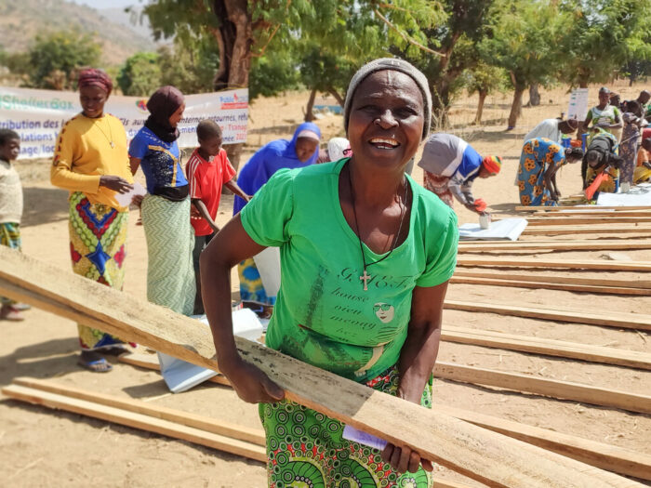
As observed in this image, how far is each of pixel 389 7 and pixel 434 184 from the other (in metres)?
6.79

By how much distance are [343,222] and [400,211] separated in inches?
7.0

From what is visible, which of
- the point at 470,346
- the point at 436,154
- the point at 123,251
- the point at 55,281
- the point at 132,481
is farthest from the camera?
the point at 436,154

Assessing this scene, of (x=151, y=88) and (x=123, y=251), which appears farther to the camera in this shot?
(x=151, y=88)

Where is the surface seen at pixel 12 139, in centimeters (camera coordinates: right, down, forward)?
(-278, -93, 500)

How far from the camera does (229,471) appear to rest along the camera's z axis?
283 centimetres

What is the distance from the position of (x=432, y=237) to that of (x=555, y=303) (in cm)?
296

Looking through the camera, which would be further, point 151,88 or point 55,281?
point 151,88

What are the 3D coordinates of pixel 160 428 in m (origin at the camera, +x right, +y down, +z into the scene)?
(-0.92, 1.03, 3.14)

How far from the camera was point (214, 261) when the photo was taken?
1.47 metres

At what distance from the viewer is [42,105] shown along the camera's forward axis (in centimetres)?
891

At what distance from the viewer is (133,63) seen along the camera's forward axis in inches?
1414

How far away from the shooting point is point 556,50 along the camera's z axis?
20031 millimetres

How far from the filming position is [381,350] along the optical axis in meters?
1.54

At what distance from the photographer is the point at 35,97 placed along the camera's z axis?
28.9 feet

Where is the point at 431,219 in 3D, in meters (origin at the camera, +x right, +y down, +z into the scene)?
(0.28, -0.06, 1.47)

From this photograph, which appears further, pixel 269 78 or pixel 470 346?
pixel 269 78

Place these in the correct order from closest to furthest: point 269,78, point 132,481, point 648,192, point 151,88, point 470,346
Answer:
point 132,481
point 470,346
point 648,192
point 269,78
point 151,88

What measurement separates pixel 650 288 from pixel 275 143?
9.80 ft

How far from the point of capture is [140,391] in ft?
12.4

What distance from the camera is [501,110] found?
1298 inches

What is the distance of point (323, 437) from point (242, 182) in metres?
3.36

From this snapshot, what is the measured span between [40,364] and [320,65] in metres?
21.4
